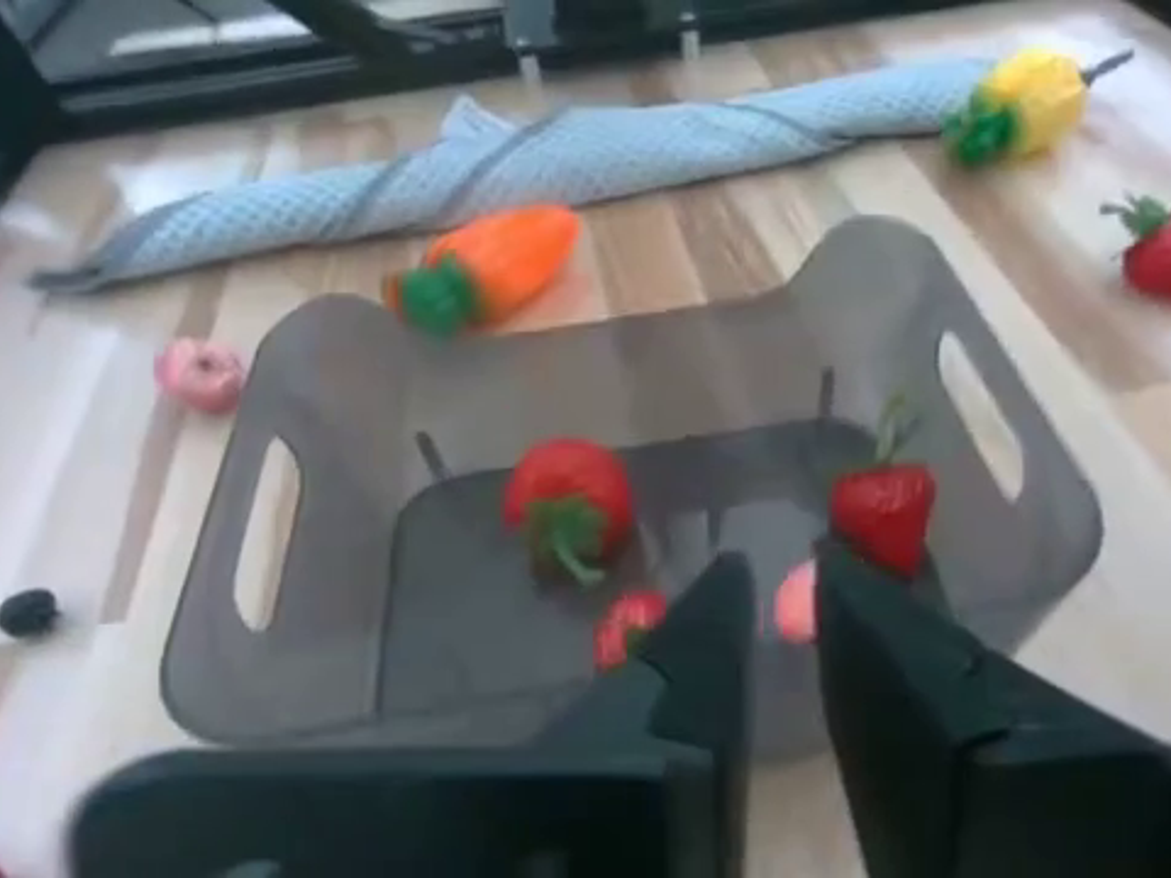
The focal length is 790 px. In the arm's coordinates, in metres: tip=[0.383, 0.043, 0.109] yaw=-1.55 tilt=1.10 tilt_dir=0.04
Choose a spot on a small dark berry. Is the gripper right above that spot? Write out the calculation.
Small dark berry: pixel (25, 618)
Spot straight below the gripper: (764, 844)
Error right in the image: about -0.231 m
Error up in the image: about 0.067 m
Image right, in the arm's axes = (cos(yaw), sin(yaw)) = (cos(-1.55), sin(-1.55)) = (0.021, -1.000)
Image up, in the arm's axes = (-sin(yaw), cos(yaw)) = (1.000, 0.021)
Move = error right * image right + error up * image up = -0.231 * (0.021, -1.000) + 0.067 * (1.000, 0.021) = (0.062, 0.232) m
Goal = tip + move = (0.383, 0.043) + (0.062, 0.232) = (0.445, 0.275) m
Length of the move = sqrt(0.062^2 + 0.232^2) = 0.240 m
Lined up (within 0.02 m)? 0.240 >= 0.02, so no
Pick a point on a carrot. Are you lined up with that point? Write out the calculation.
Carrot: pixel (496, 259)
Spot straight below the gripper: (764, 844)
Error right in the image: about -0.102 m
Error up in the image: about 0.221 m
Image right, in the arm's axes = (cos(yaw), sin(yaw)) = (cos(-1.55), sin(-1.55)) = (0.021, -1.000)
Image up, in the arm's axes = (-sin(yaw), cos(yaw)) = (1.000, 0.021)
Move = error right * image right + error up * image up = -0.102 * (0.021, -1.000) + 0.221 * (1.000, 0.021) = (0.219, 0.107) m
Goal = tip + move = (0.383, 0.043) + (0.219, 0.107) = (0.602, 0.150) m
Length of the move = sqrt(0.219^2 + 0.107^2) = 0.244 m
Lined up (within 0.02 m)? 0.244 >= 0.02, so no
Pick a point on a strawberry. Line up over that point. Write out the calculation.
Strawberry: pixel (1162, 257)
Spot straight below the gripper: (764, 844)
Error right in the image: about 0.172 m
Error up in the image: about 0.213 m
Image right, in the arm's axes = (cos(yaw), sin(yaw)) = (cos(-1.55), sin(-1.55)) = (0.021, -1.000)
Image up, in the arm's axes = (-sin(yaw), cos(yaw)) = (1.000, 0.021)
Move = error right * image right + error up * image up = 0.172 * (0.021, -1.000) + 0.213 * (1.000, 0.021) = (0.217, -0.168) m
Goal = tip + move = (0.383, 0.043) + (0.217, -0.168) = (0.600, -0.125) m
Length of the move = sqrt(0.217^2 + (-0.168)^2) = 0.274 m
Lined up to begin with (within 0.02 m)? 0.274 >= 0.02, so no
